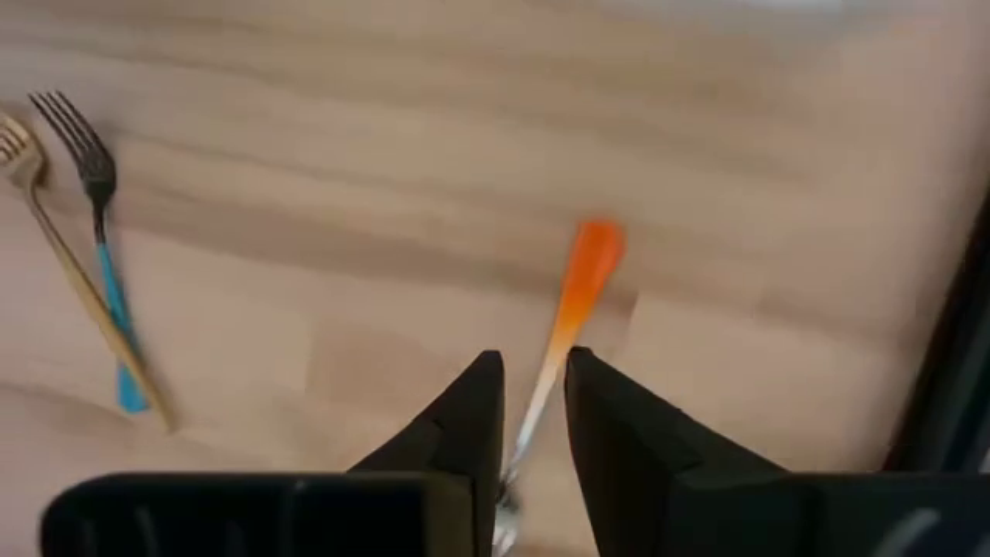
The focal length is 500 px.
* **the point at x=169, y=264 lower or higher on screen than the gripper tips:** higher
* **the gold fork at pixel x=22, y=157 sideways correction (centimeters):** left: 28
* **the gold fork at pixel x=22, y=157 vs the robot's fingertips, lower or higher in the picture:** higher
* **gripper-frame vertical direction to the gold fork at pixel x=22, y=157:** up
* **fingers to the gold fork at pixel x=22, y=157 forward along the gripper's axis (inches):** 8
